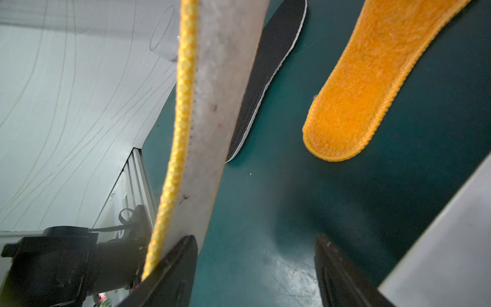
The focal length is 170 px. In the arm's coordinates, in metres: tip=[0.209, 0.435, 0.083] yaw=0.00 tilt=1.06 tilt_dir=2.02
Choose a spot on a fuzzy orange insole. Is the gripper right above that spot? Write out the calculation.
Fuzzy orange insole: at (398, 27)
Spot straight below the gripper: (306, 246)
Gap right in the picture ≈ 0.103 m
Gap up in the picture ≈ 0.153 m
Picture right, in the arm's axes = (cos(yaw), sin(yaw)) = (cos(0.00), sin(0.00)) = (1.000, 0.000)
Picture up, in the arm's axes = (-sin(yaw), cos(yaw)) = (0.000, 1.000)
Move = gap right · picture right + gap up · picture up = 0.103 · (1.000, 0.000) + 0.153 · (0.000, 1.000) = (0.103, 0.153) m
Goal = tip + move = (0.209, 0.435) + (0.103, 0.153) = (0.312, 0.588) m
Distance to move = √(0.103² + 0.153²) = 0.184 m
Lined up (within 0.02 m)? 0.184 ≥ 0.02, so no
